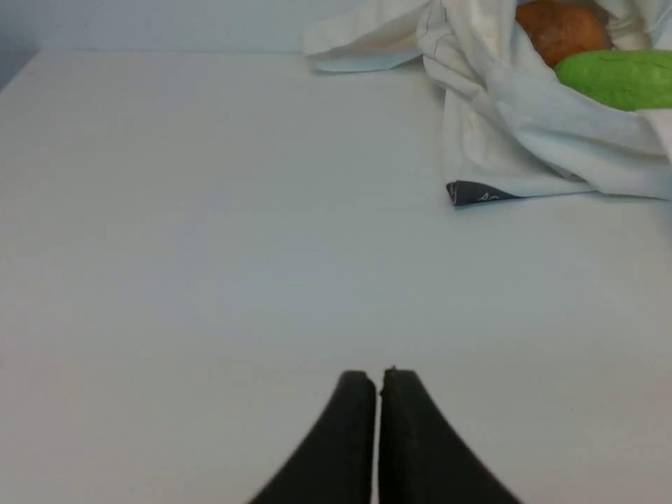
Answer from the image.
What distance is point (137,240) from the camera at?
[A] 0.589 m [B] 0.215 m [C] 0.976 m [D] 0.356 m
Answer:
D
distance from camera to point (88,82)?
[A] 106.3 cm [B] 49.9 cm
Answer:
B
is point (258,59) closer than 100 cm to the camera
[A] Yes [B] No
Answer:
A
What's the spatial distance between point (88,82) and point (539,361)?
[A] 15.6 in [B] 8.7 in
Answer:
A
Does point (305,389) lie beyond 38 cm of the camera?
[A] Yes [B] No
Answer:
B
